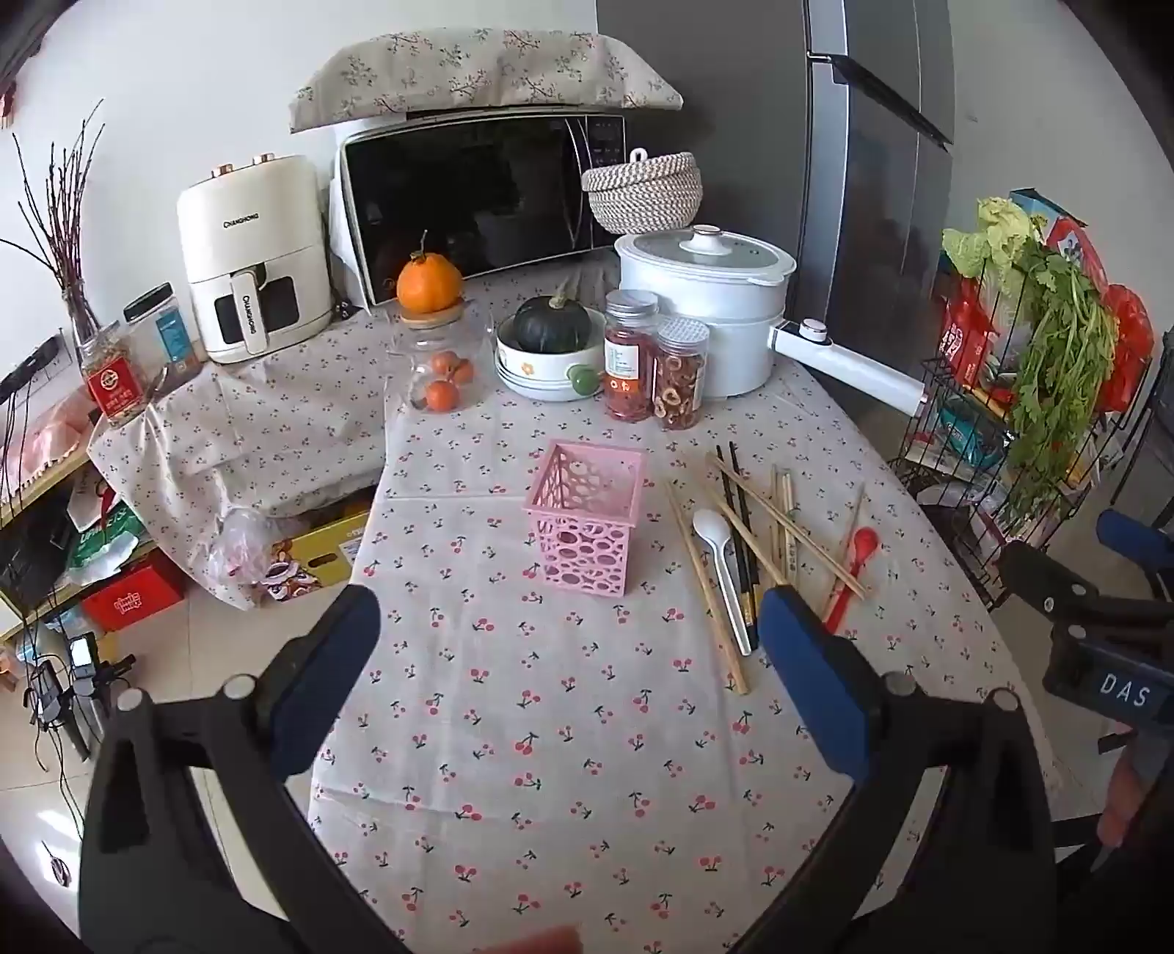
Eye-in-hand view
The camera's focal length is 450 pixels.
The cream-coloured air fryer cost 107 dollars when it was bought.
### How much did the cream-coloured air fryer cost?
107 dollars

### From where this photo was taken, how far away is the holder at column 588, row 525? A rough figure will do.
12in or so.

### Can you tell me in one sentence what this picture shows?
A gripper's jaws reach over a table with a cherry-print cloth, where a pink perforated basket sits beside scattered chopsticks and spoons, with jars, pumpkins and kitchen appliances behind.

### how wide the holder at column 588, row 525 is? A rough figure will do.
Best guess: 3in.

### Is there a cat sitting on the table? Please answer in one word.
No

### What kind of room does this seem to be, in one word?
Kitchen

